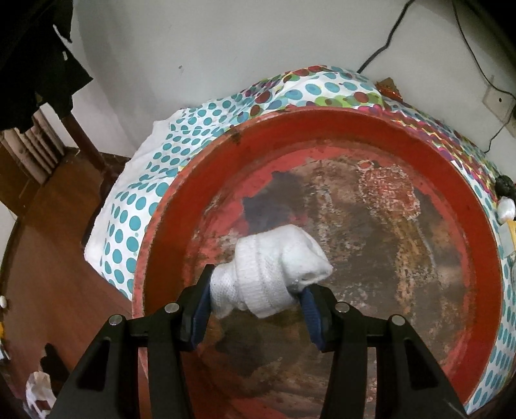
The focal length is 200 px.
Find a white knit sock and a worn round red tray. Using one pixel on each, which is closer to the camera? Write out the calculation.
White knit sock: at (274, 264), depth ≈ 8.8 cm
Worn round red tray: at (405, 234), depth ≈ 14.1 cm
Comparison: 8.8 < 14.1
Closer to the camera: white knit sock
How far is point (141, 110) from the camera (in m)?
0.588
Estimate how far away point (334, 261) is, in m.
0.135
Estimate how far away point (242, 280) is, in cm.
8.6
